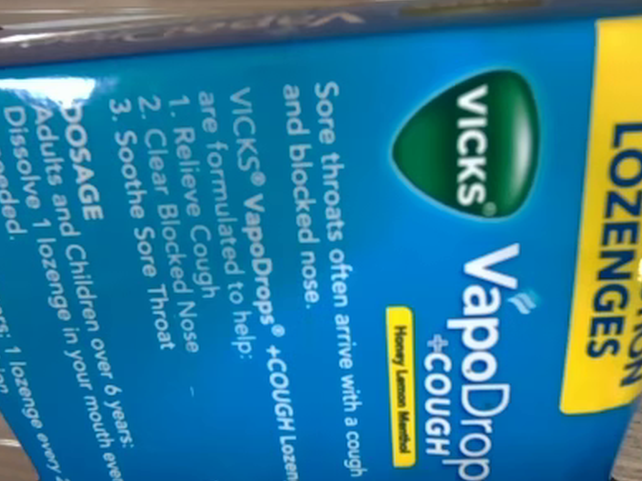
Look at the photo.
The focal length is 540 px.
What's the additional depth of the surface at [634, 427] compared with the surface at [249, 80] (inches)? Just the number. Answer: 6.3
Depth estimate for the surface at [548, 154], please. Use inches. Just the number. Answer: 1.7
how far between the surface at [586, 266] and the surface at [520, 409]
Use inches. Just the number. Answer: 0.7
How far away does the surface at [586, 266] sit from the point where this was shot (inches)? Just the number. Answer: 1.8
